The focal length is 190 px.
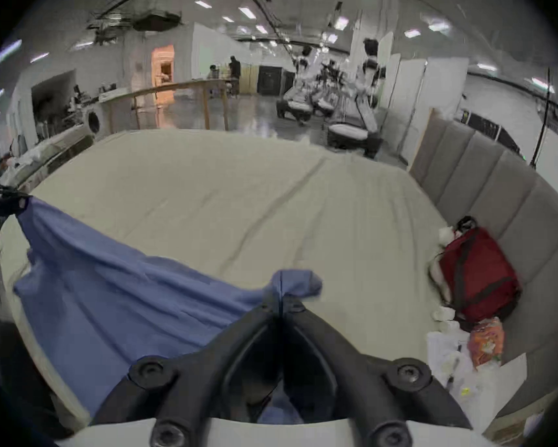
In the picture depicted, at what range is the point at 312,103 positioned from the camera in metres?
3.674

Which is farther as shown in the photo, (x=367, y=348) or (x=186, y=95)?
(x=186, y=95)

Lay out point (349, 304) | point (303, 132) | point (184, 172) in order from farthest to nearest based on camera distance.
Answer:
1. point (303, 132)
2. point (184, 172)
3. point (349, 304)

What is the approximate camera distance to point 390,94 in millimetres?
2658

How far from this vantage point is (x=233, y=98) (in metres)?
5.407

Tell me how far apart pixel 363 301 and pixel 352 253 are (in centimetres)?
11.0

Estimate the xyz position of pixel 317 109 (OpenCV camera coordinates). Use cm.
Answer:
(91.4, -272.3, 380.7)

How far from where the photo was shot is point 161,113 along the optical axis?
3861 mm

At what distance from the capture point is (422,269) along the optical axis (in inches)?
13.42

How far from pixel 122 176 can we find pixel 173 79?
732.8cm

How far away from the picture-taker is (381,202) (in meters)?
0.525

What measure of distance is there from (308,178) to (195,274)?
0.443 meters

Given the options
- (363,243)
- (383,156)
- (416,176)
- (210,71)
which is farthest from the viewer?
(210,71)

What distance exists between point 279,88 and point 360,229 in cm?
792.3

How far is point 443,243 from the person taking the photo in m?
0.393

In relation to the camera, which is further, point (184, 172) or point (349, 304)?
point (184, 172)

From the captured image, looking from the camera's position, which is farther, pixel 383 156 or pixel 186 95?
pixel 186 95

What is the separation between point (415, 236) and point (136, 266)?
651 millimetres

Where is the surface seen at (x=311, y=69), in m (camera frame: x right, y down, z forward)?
(0.569, -2.794, 2.549)

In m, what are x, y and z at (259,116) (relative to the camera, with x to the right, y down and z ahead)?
(-0.423, -2.232, 3.437)

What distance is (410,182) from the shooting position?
0.701m

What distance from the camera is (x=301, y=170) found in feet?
2.021

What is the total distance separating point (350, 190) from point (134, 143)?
1.082 meters
